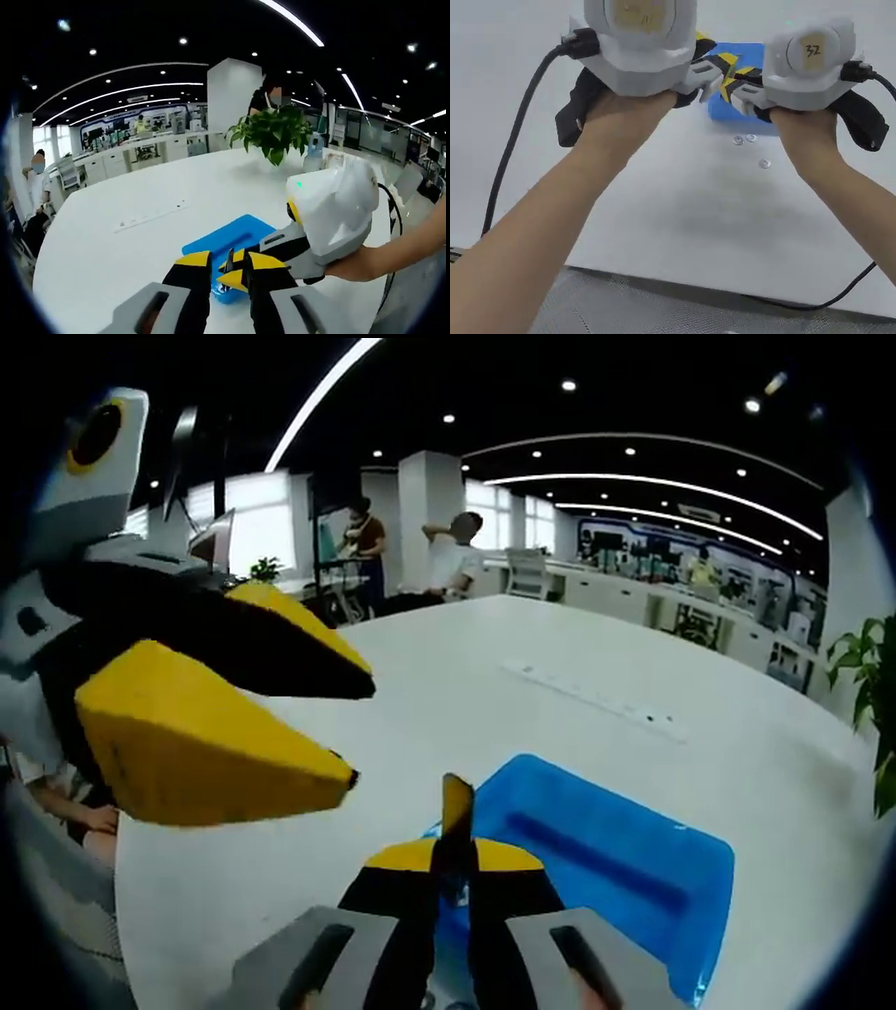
### Compute the depth of the container located at (616, 863) in camera coordinates.
154 mm

### Measure how far the container located at (616, 863) and point (427, 770) are from each other.
175 mm

### What's the length of the vector from point (342, 815) to point (355, 603)?
2168 mm

### Can you tell how far point (535, 714) is from the camera?
337 mm

